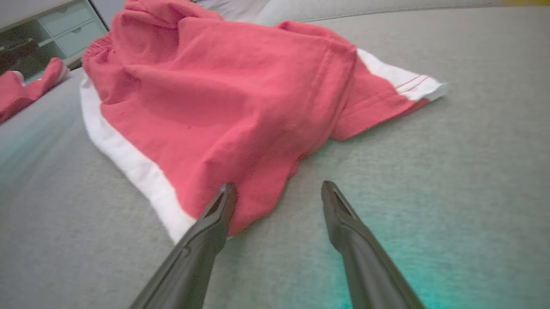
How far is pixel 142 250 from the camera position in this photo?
115 mm

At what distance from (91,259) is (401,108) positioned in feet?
0.67

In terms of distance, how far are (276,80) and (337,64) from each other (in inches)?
1.56

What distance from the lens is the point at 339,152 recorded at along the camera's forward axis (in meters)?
0.13

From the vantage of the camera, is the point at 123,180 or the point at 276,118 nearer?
the point at 276,118

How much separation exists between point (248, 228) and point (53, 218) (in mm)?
147

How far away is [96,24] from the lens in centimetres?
171.2

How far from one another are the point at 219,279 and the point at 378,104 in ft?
0.42

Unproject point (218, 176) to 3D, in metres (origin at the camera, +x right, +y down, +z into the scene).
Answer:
(-0.028, 0.002, 0.105)

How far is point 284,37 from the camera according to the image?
5.19 inches

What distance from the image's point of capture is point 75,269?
0.387 feet

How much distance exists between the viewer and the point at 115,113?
173 mm

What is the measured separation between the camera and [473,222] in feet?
0.30

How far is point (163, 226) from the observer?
12.0 cm

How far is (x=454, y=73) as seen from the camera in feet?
0.50

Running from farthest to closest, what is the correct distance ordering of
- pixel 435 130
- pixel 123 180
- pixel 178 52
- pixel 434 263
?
pixel 178 52
pixel 123 180
pixel 435 130
pixel 434 263

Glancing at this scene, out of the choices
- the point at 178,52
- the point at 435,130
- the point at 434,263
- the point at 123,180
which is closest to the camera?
the point at 434,263

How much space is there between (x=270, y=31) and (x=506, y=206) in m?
0.16

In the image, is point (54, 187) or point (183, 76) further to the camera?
point (54, 187)

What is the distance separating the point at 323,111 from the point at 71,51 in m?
2.37

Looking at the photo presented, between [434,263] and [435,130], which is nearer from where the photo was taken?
[434,263]

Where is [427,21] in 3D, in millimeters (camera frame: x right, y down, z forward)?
(169, -168, 226)

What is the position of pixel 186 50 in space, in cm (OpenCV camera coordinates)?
(-6.6, -8.9, 15.4)
